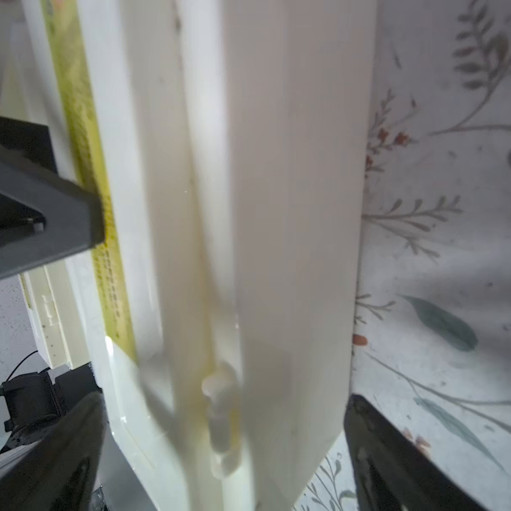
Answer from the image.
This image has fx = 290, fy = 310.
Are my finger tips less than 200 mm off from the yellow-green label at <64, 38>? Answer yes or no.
yes
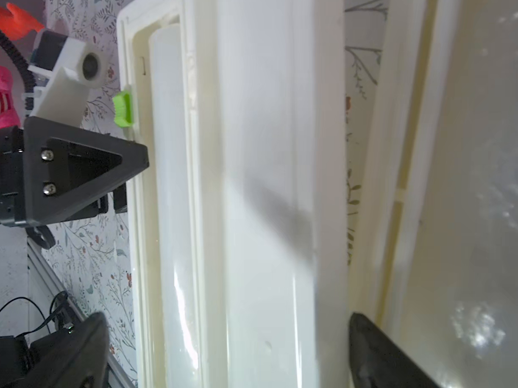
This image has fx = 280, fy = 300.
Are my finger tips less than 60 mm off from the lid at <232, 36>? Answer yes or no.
no
